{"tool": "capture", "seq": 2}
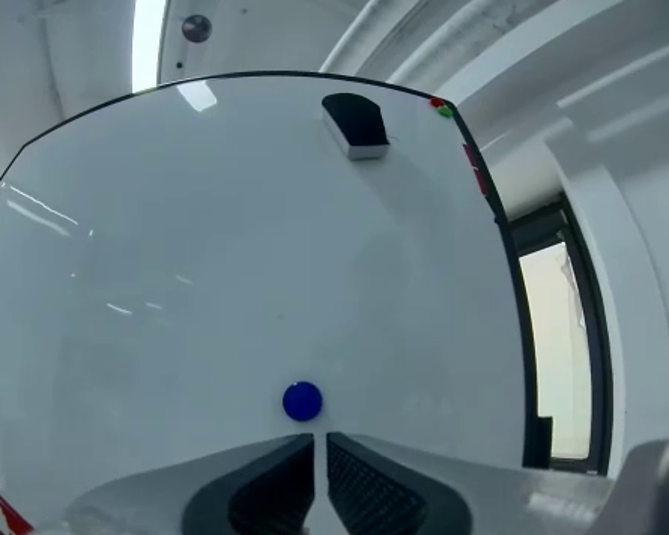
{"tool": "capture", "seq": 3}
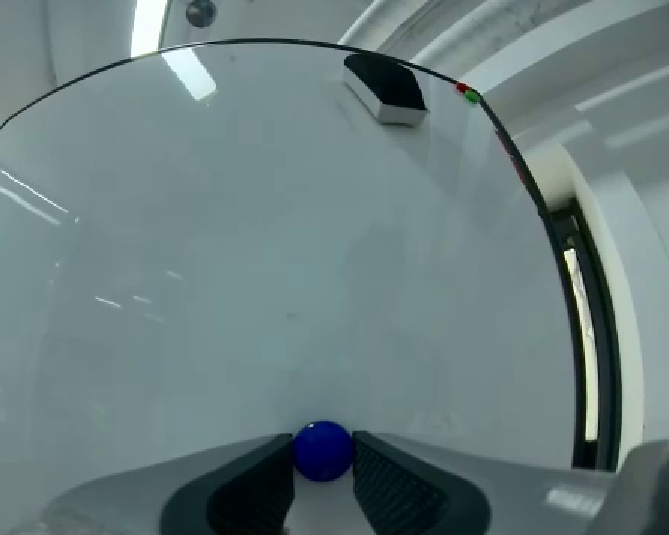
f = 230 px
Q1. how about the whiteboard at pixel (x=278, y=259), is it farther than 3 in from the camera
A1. Yep

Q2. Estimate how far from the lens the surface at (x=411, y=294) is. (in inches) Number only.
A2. 5.4

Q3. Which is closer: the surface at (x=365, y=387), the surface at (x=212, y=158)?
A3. surface at (x=365, y=387)

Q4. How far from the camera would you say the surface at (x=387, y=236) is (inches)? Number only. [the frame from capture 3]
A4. 6.0

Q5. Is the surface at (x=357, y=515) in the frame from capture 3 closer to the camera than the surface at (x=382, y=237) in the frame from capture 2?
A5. Yep

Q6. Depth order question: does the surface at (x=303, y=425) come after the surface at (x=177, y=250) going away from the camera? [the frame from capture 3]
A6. Nope

